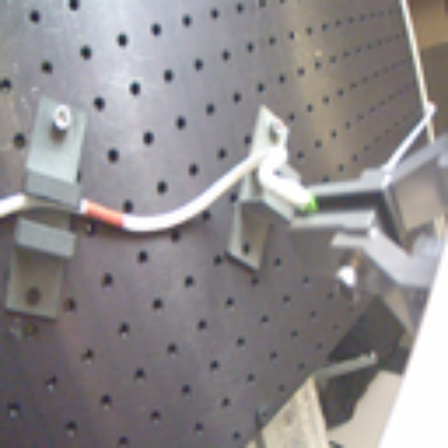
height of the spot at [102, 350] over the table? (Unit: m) It's 0.000 metres up.
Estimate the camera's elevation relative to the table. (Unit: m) It's 0.208 metres up.
